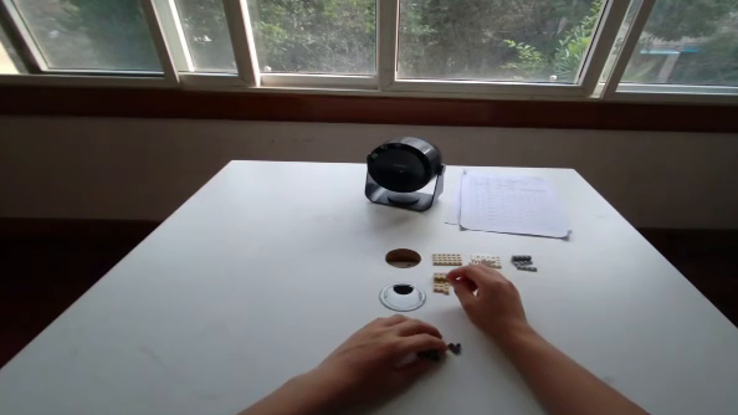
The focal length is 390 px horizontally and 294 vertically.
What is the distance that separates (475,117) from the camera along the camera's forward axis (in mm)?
1575

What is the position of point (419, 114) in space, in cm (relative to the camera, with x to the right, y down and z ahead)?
(20.9, -50.6, 154.6)

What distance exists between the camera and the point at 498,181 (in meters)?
0.916

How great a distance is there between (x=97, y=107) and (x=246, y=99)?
56.0 cm

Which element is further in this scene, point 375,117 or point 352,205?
point 375,117

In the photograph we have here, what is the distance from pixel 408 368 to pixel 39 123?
1862 millimetres

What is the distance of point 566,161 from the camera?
185.8 cm

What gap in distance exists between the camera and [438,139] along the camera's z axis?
1.729 m

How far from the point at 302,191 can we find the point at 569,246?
570 millimetres

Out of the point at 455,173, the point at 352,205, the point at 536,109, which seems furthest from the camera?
the point at 536,109

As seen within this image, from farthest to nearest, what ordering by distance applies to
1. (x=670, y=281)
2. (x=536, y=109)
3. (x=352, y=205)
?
1. (x=536, y=109)
2. (x=352, y=205)
3. (x=670, y=281)

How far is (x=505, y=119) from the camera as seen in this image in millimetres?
1605

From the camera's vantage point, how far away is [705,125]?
1.497 m

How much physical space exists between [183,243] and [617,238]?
0.794m

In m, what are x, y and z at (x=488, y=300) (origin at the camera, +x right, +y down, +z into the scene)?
(0.151, 0.153, 0.486)

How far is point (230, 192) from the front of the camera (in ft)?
2.907

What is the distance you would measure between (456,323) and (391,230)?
26.8cm

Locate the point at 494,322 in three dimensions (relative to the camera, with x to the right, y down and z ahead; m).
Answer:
(0.151, 0.181, 0.463)

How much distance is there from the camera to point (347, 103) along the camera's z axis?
1467mm

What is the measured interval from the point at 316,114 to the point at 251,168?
24.64 inches

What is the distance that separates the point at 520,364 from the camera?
438 millimetres

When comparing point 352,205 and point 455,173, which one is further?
point 455,173
